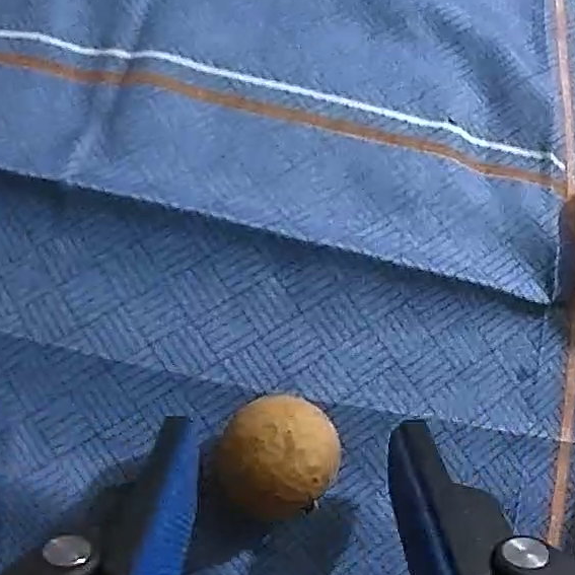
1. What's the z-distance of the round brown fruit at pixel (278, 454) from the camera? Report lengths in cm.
The camera is 11.1 cm from the round brown fruit at pixel (278, 454).
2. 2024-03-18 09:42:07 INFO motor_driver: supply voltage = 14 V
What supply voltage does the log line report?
The log line reports a supply voltage of 14 V.
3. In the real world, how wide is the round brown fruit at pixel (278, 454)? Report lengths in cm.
Just about 2.3 cm.
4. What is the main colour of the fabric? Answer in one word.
Blue
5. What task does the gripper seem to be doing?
It seems to be reaching to pick up a round, fruit-like object from the cloth.
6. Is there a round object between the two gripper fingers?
Yes, a round object sits between the two fingers.
